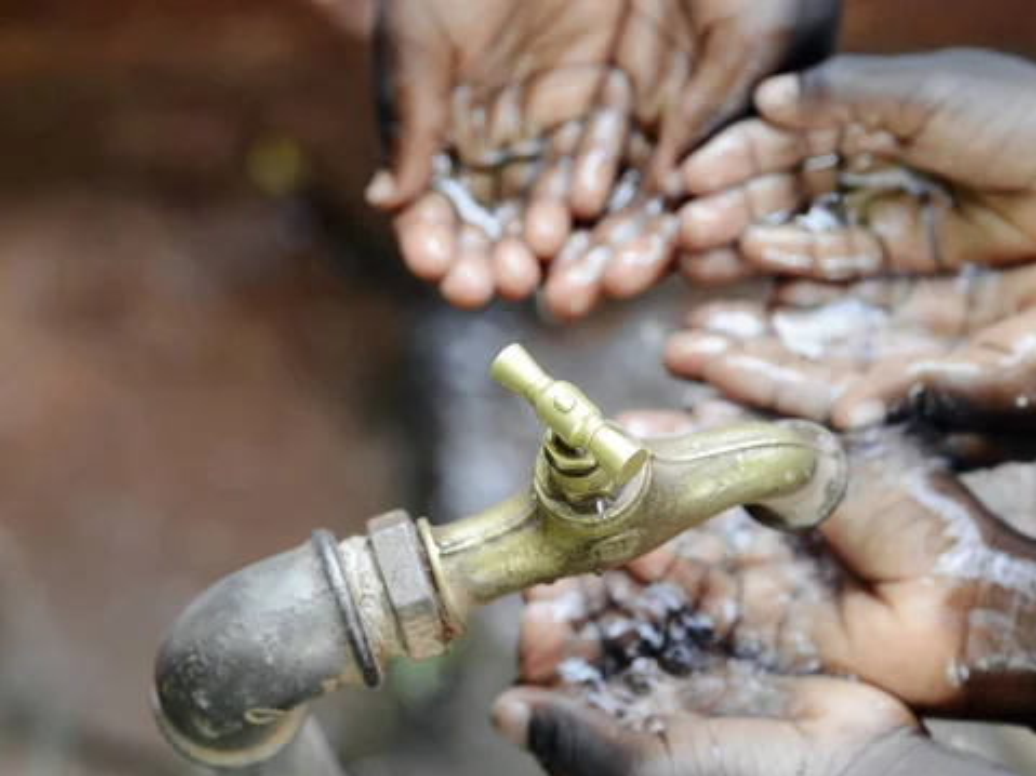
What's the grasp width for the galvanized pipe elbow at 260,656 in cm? around 3.3 cm
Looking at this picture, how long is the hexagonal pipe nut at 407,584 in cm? around 3.3 cm
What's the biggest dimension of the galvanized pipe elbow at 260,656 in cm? around 5.9 cm
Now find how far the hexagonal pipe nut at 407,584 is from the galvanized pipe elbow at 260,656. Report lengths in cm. around 3.6 cm
